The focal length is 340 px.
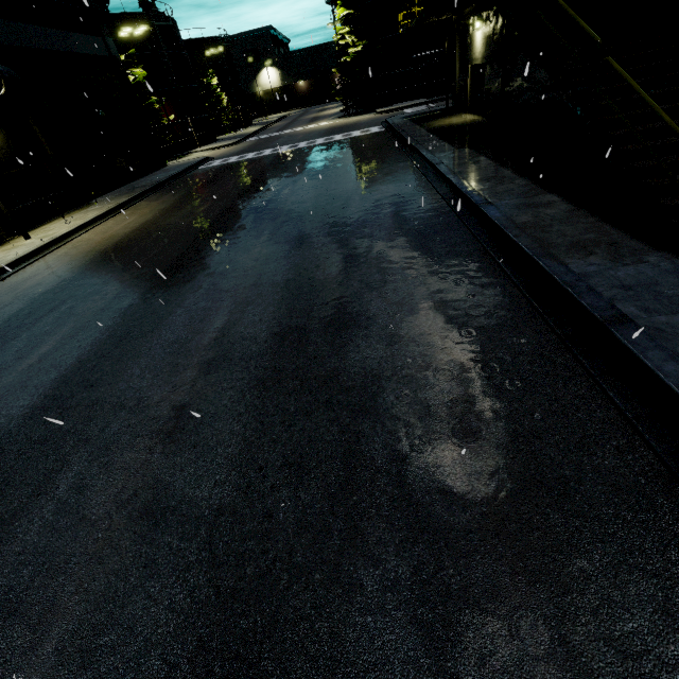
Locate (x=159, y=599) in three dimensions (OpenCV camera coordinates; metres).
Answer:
(-1.52, 2.21, 2.88)

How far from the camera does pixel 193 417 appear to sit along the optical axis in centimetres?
455

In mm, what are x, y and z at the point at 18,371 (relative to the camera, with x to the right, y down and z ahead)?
(-6019, 607, 6367)

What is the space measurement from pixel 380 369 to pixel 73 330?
6.90 metres

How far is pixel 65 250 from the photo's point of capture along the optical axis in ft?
43.0

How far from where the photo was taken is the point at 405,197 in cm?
1059

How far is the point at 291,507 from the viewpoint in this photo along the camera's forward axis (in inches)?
130

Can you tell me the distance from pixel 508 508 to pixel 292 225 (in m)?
9.47

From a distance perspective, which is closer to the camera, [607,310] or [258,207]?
[607,310]

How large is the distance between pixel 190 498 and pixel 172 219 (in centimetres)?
1355

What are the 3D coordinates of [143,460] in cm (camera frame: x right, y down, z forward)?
(-237, 147, 411)

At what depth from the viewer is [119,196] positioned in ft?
65.7

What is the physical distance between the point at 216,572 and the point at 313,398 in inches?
81.4

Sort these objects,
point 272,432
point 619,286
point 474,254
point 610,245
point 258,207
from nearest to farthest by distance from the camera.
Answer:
point 272,432 < point 619,286 < point 610,245 < point 474,254 < point 258,207

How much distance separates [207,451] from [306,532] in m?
1.64

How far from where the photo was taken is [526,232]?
6.47m

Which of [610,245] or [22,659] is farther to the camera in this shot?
[610,245]

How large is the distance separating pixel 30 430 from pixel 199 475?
10.4ft

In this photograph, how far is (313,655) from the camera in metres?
2.42

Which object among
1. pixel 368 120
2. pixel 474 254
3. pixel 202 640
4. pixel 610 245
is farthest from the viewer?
pixel 368 120

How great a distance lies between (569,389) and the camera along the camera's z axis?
3.81m

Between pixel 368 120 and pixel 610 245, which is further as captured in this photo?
pixel 368 120
